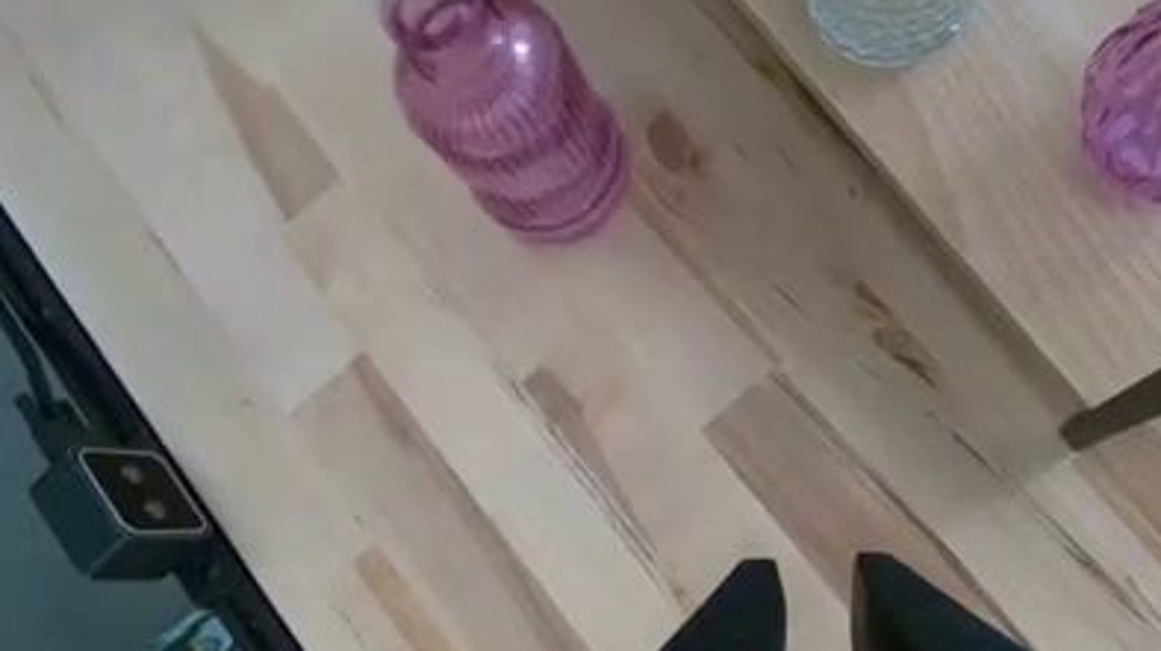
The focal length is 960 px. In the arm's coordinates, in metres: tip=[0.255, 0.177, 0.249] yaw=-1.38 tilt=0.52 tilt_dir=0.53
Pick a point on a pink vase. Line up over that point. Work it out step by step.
Pink vase: at (505, 107)
Where the gripper would land: (879, 567)
Error right in the picture ≈ -0.111 m
Error up in the picture ≈ 0.145 m
Picture right, in the arm's axes = (cos(yaw), sin(yaw)) = (cos(-1.38), sin(-1.38)) = (0.190, -0.982)
Picture up, in the arm's axes = (-sin(yaw), cos(yaw)) = (0.982, 0.190)
Move = error right × picture right + error up × picture up = -0.111 × (0.190, -0.982) + 0.145 × (0.982, 0.190) = (0.121, 0.137) m
New position = tip + move = (0.255, 0.177) + (0.121, 0.137) = (0.376, 0.314) m
Length of the move = √(0.121² + 0.137²) = 0.183 m
Already lined up (within 0.02 m)? 0.183 ≥ 0.02, so no
